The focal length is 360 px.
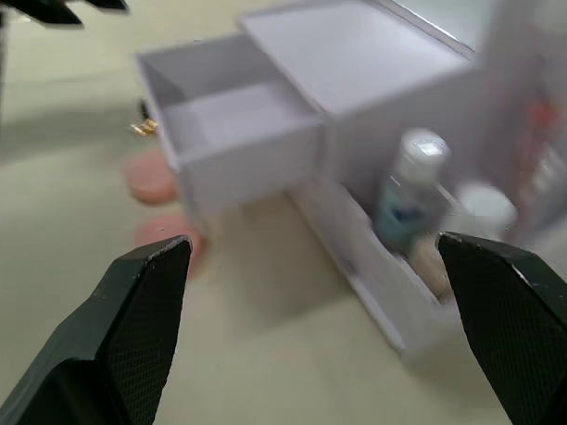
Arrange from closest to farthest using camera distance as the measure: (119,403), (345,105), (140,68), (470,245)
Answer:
(119,403) → (470,245) → (345,105) → (140,68)

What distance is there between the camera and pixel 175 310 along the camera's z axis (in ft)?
0.283

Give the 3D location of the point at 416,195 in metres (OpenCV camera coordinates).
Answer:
(0.080, -0.010, 0.220)

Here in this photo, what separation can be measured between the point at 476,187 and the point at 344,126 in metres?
0.084

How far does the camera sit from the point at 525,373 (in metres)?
0.067

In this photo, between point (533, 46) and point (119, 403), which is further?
point (533, 46)

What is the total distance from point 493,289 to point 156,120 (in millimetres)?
212

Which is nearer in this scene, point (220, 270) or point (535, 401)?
point (535, 401)

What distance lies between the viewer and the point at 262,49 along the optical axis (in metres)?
0.283

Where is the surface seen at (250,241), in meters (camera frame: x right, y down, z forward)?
(-0.027, 0.024, 0.304)

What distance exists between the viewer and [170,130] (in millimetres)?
280

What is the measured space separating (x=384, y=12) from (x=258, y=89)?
0.428 feet

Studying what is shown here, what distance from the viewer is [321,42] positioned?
283mm

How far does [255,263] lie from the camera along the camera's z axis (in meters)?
0.290

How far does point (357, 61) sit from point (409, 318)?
181mm

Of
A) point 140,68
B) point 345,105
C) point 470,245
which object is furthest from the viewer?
point 140,68

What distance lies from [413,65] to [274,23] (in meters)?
0.123

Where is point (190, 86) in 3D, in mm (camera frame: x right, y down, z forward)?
(-79, -107, 308)

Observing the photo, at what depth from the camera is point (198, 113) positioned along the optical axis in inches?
11.54

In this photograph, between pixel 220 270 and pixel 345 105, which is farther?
pixel 220 270

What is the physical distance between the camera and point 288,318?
0.859 feet

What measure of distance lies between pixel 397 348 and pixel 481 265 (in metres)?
0.182

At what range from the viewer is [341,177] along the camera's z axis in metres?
0.257
